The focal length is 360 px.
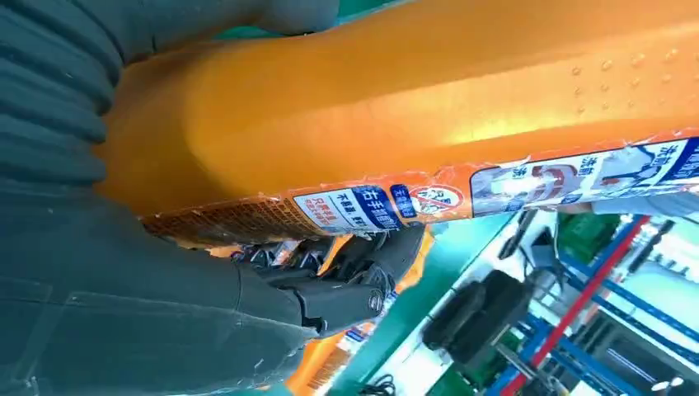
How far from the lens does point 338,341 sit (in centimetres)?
42.9

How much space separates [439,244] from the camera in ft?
2.012
